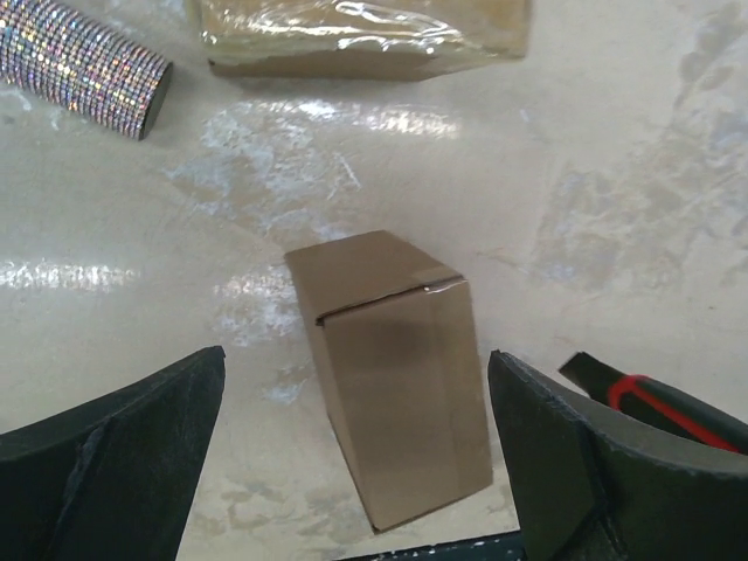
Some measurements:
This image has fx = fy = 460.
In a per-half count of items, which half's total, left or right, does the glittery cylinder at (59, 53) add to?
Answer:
Left
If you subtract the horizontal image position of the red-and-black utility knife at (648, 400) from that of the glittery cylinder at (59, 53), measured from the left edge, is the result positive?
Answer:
No
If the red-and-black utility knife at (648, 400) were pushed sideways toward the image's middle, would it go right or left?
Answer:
Left
